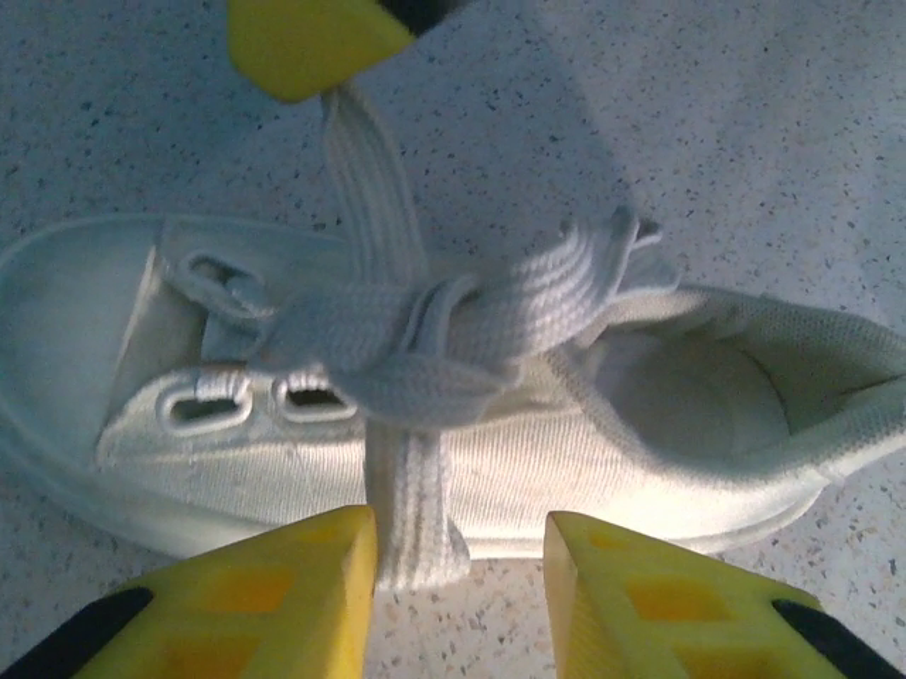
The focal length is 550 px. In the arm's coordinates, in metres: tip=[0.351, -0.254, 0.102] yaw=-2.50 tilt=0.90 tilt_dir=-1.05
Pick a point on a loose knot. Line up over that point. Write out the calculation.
Loose knot: at (439, 333)
Where the gripper would land: (452, 544)
Gap right in the image ≈ -0.005 m
Gap up in the image ≈ 0.036 m
Image right, in the arm's axes = (cos(yaw), sin(yaw)) = (cos(-2.50), sin(-2.50)) = (-0.801, -0.598)
Image up, in the arm's axes = (-sin(yaw), cos(yaw)) = (0.598, -0.801)
Move = gap right * image right + gap up * image up = -0.005 * (-0.801, -0.598) + 0.036 * (0.598, -0.801) = (0.026, -0.026) m
Goal = tip + move = (0.351, -0.254) + (0.026, -0.026) = (0.377, -0.280) m
Distance to move = sqrt(0.026^2 + (-0.026)^2) = 0.037 m
Lined up before moving (within 0.02 m)? 0.037 >= 0.02, so no
